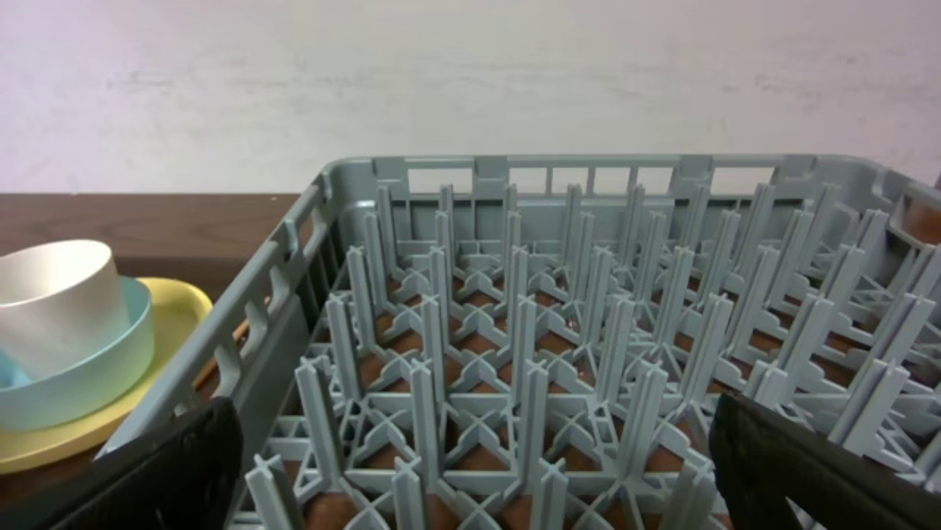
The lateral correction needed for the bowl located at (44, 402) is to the left.
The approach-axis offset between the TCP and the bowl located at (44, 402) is 14.5 cm.
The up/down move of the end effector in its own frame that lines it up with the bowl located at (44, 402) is 11.9 cm down.
